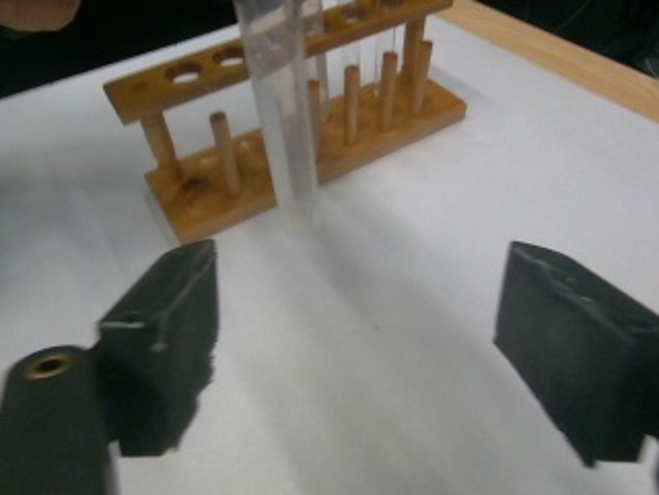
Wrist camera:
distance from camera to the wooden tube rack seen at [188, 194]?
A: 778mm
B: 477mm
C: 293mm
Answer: C
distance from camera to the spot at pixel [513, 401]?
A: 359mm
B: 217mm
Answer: B
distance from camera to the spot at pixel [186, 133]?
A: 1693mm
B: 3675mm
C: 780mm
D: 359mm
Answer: D
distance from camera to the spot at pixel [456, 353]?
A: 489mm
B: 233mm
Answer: B
